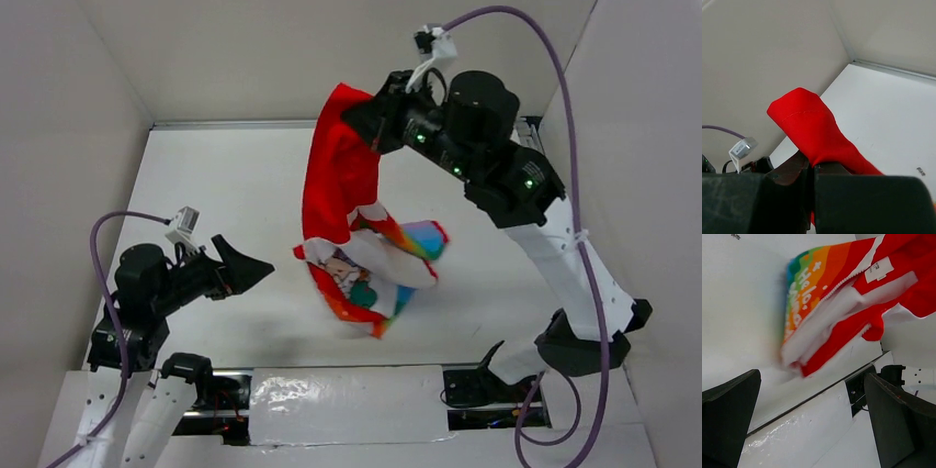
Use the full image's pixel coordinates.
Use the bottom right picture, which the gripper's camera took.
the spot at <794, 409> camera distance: 44 cm
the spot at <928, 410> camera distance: 7 cm
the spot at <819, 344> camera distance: 33 cm
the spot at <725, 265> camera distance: 36 cm
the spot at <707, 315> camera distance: 33 cm
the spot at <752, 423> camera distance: 36 cm
